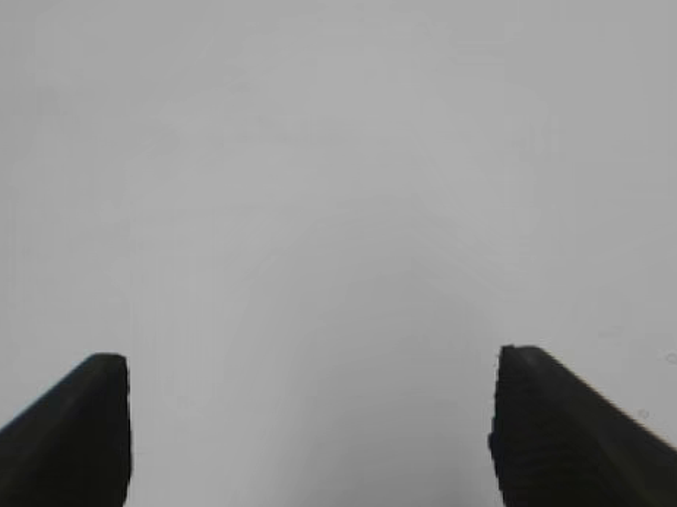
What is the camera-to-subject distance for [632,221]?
1.405 feet

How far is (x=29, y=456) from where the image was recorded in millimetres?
85

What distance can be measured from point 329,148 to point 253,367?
161 mm

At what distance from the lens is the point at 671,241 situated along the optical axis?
1.378ft

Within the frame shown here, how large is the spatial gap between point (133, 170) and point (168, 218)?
4.8 centimetres

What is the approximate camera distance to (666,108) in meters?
0.482

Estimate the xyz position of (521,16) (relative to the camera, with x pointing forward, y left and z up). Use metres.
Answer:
(0.538, -0.135, 0.176)

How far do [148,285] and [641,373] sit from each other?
26.7cm

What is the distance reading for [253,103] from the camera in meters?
0.488

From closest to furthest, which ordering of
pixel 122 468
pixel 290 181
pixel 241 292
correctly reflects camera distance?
pixel 122 468 < pixel 241 292 < pixel 290 181

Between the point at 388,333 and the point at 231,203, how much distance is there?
0.129 m

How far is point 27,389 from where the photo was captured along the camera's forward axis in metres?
0.368

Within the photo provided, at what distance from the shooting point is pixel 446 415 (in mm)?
359

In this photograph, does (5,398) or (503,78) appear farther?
(503,78)

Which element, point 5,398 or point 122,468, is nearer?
point 122,468

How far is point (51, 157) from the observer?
18.13 inches

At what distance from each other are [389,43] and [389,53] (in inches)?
0.44

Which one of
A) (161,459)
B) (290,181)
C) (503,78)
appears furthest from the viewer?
(503,78)

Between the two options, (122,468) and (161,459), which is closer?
(122,468)

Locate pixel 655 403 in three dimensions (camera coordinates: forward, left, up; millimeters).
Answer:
(363, -157, -75)

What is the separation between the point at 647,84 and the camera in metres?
0.496

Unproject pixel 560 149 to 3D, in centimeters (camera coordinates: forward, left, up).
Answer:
(46.2, -14.1, 6.6)
